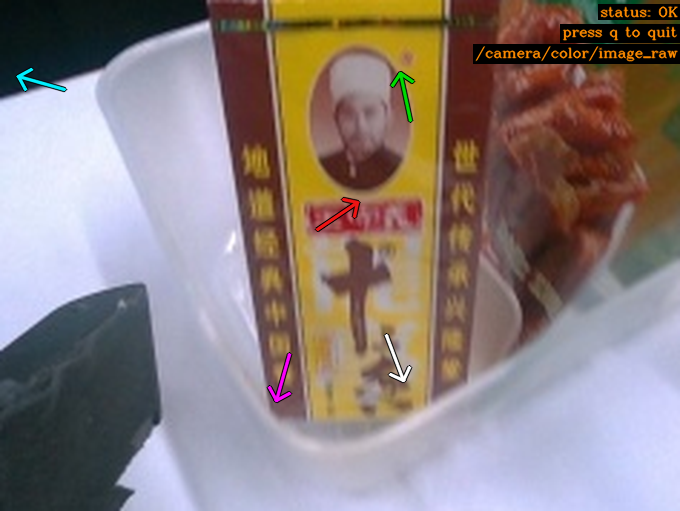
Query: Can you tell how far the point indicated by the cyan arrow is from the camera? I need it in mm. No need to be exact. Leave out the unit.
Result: 1139
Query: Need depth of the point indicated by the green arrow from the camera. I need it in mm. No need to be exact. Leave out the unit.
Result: 130
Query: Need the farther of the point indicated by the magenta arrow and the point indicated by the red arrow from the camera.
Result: point indicated by the magenta arrow
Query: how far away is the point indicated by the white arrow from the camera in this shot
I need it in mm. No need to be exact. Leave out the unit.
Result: 178
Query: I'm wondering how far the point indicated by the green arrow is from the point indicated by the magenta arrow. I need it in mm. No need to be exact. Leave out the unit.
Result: 100
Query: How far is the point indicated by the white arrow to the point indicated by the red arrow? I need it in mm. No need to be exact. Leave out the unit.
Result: 59
